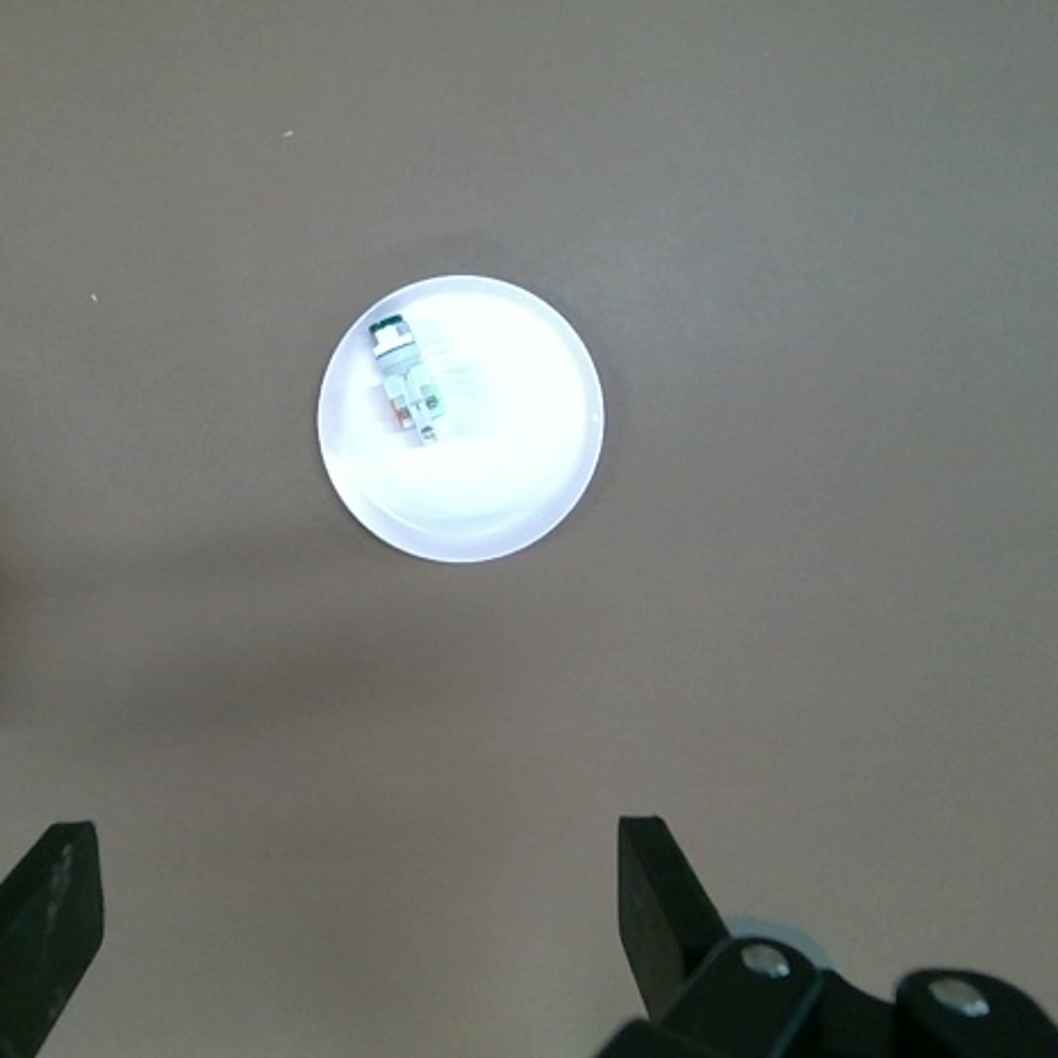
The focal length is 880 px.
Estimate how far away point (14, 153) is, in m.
0.572
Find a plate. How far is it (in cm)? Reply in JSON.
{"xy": [474, 494], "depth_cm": 58.9}
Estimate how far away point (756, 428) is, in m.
0.577
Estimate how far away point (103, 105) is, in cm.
56.6
